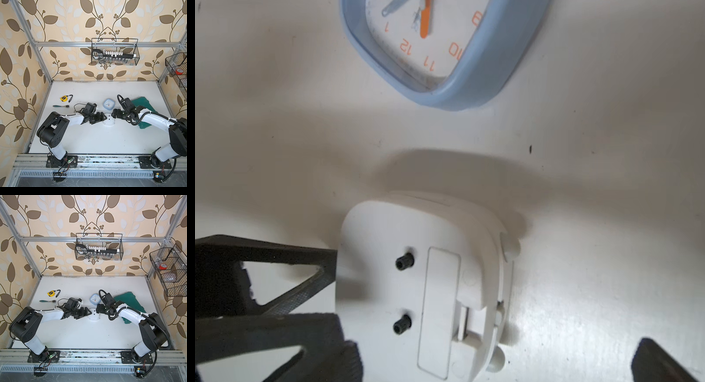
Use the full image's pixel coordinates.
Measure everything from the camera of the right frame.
**Question:** Can you tell me the distance from the gripper's fingers to the shut rectangular cover at 438,310, in cm?
**Answer:** roughly 5.2 cm

